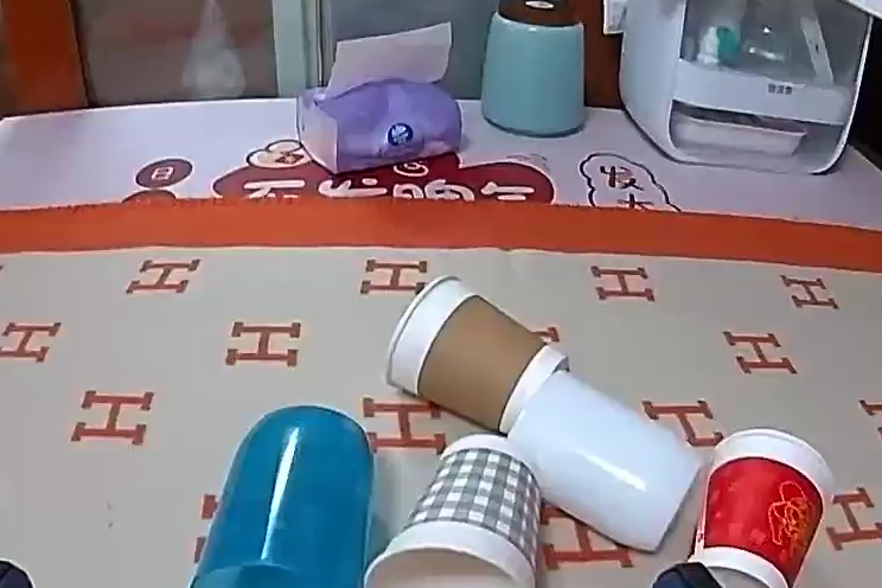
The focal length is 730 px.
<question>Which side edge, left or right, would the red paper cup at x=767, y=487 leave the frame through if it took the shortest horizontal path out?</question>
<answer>right</answer>
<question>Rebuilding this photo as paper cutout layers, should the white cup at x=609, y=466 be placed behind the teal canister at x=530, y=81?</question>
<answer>no</answer>
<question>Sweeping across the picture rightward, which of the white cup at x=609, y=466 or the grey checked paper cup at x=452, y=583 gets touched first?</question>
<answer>the grey checked paper cup</answer>
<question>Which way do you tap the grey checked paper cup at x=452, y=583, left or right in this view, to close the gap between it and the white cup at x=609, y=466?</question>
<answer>right</answer>
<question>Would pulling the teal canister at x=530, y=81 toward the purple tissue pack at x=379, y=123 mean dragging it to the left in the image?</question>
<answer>yes</answer>
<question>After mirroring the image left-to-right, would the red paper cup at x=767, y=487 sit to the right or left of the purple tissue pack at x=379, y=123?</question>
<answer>left</answer>
